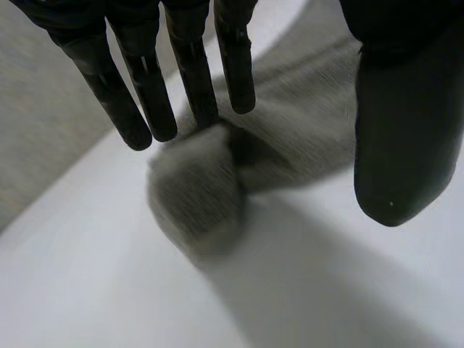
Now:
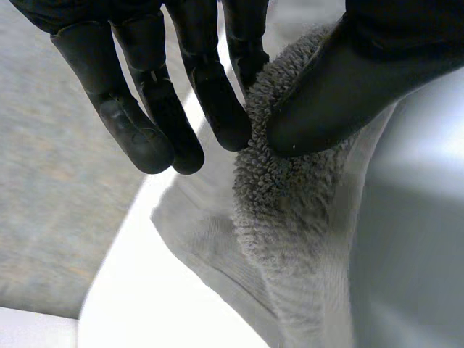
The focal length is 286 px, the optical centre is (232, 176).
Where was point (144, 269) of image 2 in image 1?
[75, 215]
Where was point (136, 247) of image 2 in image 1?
[73, 195]
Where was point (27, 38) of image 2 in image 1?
out of view
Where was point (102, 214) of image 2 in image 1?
[50, 157]
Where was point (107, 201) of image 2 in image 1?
[59, 146]
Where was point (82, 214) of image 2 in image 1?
[30, 150]
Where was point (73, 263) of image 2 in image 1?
[6, 192]
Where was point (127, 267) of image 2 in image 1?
[59, 210]
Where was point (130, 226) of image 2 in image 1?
[74, 175]
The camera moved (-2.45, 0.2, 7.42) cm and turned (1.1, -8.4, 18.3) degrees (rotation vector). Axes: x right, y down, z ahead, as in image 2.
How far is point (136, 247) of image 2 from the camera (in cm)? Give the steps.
In image 1: (73, 195)
Lens distortion: small
Corrected for the turn = (73, 195) rotated by (-1.1, 8.4, -18.3) degrees = (137, 239)
Shift in y = 239 − 247 = -8 px, too small to triangulate
Estimated depth ≈ 48.2 cm
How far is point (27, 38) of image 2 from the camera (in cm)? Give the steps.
In image 1: out of view, so can't triangulate
Estimated depth ≈ 47.5 cm
